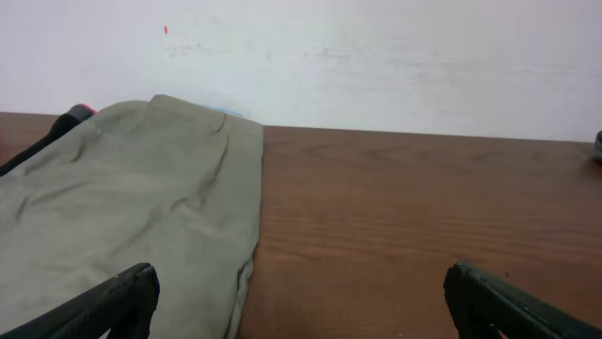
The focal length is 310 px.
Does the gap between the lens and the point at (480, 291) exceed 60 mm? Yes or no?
Yes

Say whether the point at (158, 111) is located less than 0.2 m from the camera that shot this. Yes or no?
No

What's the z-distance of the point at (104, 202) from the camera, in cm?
30.5 cm

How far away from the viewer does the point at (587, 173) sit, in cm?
55.0 cm

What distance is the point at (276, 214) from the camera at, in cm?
37.9 cm

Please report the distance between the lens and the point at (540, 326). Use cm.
6.2 cm

